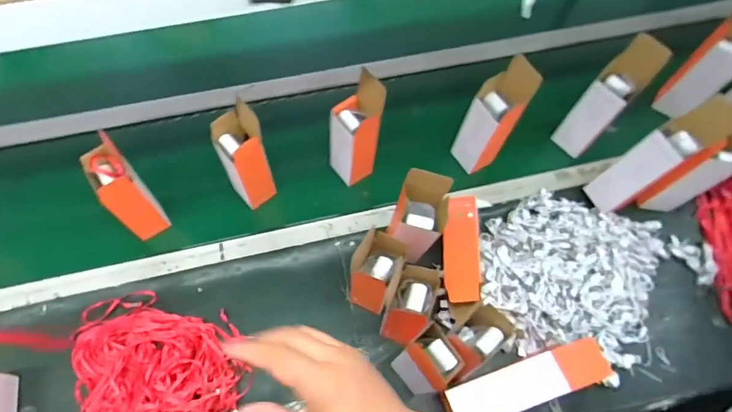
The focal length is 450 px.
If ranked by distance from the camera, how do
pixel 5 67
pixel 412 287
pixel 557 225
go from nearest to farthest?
1. pixel 412 287
2. pixel 557 225
3. pixel 5 67

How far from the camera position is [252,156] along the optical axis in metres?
0.702

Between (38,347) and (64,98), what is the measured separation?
0.713 meters

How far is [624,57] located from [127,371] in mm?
981

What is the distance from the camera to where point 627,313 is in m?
0.771

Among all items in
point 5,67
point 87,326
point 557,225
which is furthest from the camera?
point 5,67

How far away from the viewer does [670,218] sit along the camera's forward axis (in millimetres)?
899

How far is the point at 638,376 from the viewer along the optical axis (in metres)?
0.760

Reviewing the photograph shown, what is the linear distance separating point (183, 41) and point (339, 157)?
0.572 meters

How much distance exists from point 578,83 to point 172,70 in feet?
3.104

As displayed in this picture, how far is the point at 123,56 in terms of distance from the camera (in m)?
1.117

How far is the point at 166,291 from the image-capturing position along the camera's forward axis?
0.773 metres

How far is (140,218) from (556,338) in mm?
723

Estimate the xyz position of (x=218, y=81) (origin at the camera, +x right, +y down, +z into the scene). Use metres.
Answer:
(-0.381, -0.317, 1.143)

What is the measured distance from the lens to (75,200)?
3.089ft

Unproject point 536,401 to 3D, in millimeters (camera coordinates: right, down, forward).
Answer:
(266, 308, 704)

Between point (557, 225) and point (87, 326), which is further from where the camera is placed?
point (557, 225)

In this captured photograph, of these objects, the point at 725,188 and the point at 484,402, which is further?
the point at 725,188

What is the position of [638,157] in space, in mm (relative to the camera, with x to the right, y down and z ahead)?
(474, -84, 810)

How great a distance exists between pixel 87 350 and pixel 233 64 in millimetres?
730

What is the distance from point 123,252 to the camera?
3.294 ft

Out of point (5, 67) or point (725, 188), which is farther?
point (5, 67)

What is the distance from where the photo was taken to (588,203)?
0.914 metres
